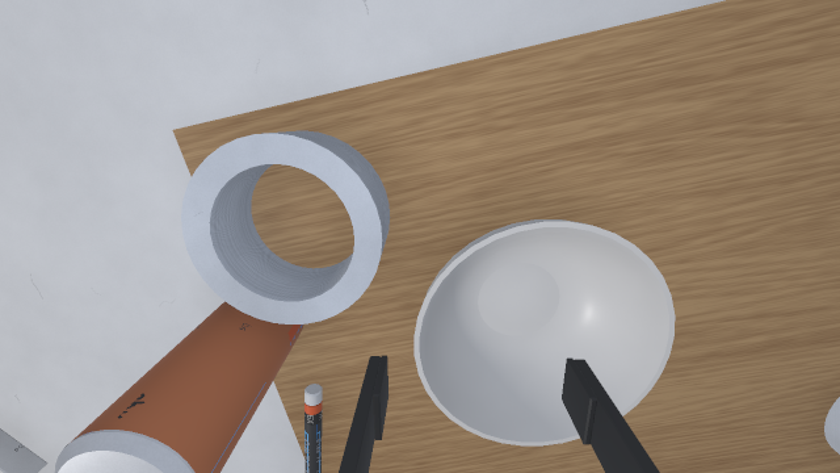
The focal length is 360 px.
1. Am I closer to the can at column 188, row 401 or to the marker at column 313, row 428?
A: the can
B: the marker
A: the can
2. Along the gripper's forward direction, how far do the fingertips have left to the point at column 794, row 50?
A: 183 mm
B: 127 mm
C: 380 mm
D: 264 mm
B: 127 mm
3. From where the fingers are now, what move reaches the roll of tape at column 239, row 243? Give all three directions.
A: left by 130 mm, up by 16 mm, forward by 98 mm
B: right by 130 mm, up by 16 mm, forward by 98 mm
A: left by 130 mm, up by 16 mm, forward by 98 mm
4. Before approaching the point at column 794, row 50, how far must I move horizontally and vertically to be lined up?
A: right by 190 mm, up by 124 mm
B: right by 190 mm, down by 124 mm
C: left by 190 mm, down by 124 mm
D: left by 190 mm, up by 124 mm
A: right by 190 mm, up by 124 mm
5. quick check: the bowl at column 537, row 323 left or right of the tool tip
A: left
B: right
B: right
6. Is the point at column 563, row 296 inside 100 mm of the manipulator's finger tips?
A: Yes
B: No
B: No
7. How far should the hand move laterally to line up with the point at column 771, row 313?
A: left by 225 mm
B: right by 225 mm
B: right by 225 mm
8. Question for the scene: gripper goes 90 mm ahead in its facing direction — is the bowl at column 537, row 323 still beyond it?
A: Yes
B: No
A: Yes
